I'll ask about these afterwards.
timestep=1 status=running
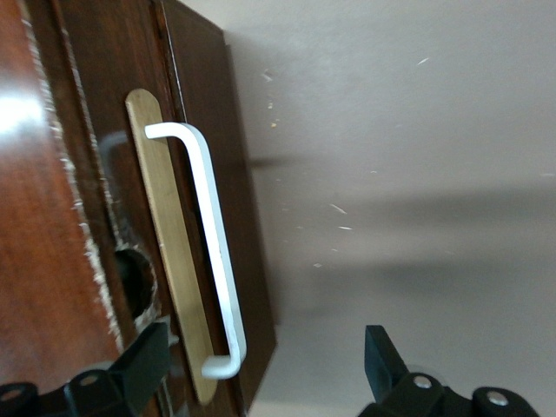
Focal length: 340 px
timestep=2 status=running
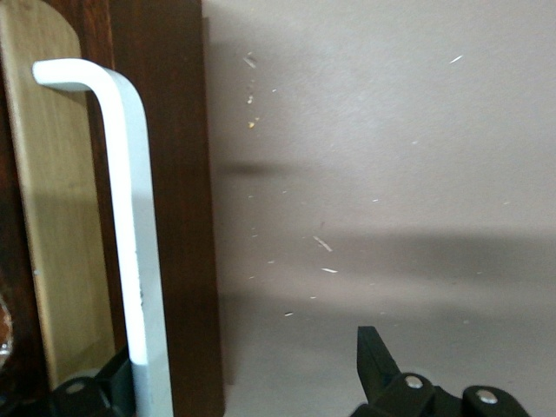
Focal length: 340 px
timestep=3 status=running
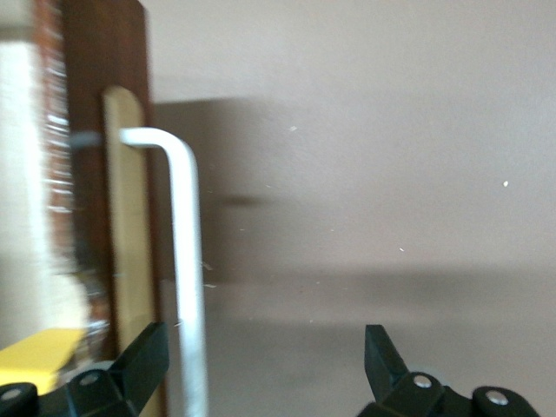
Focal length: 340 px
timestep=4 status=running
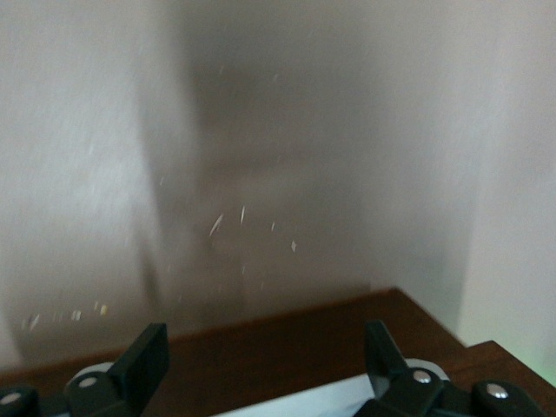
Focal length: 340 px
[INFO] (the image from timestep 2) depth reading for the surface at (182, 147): 19.7 centimeters.
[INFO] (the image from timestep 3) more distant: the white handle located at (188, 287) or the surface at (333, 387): The surface at (333, 387).
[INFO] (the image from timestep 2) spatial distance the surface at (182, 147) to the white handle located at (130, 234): 9.8 centimeters.
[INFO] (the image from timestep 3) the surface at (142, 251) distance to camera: 17.6 centimeters.
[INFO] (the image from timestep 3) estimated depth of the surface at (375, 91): 28.9 centimeters.
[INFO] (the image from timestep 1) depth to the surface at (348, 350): 36.7 centimeters.
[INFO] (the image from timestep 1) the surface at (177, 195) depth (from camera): 21.0 centimeters.
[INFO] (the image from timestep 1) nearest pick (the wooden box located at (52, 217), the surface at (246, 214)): The wooden box located at (52, 217).
